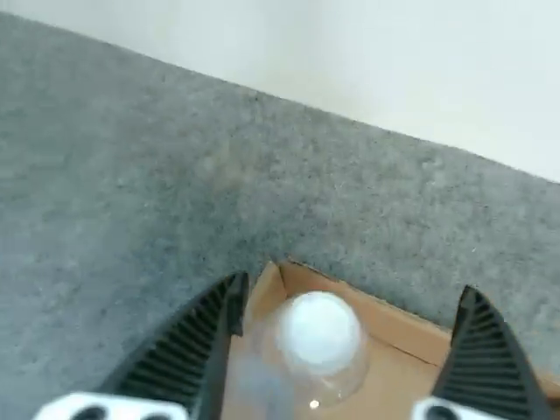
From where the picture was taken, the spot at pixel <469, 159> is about 272 millimeters away.
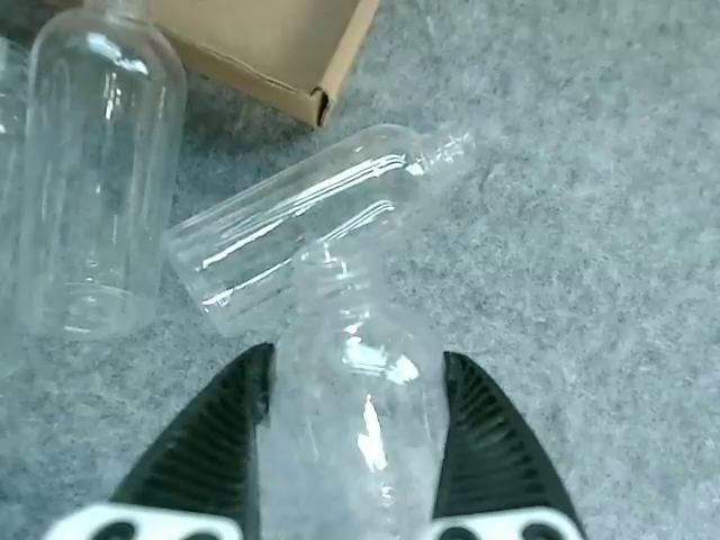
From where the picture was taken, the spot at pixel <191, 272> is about 192 millimeters away.
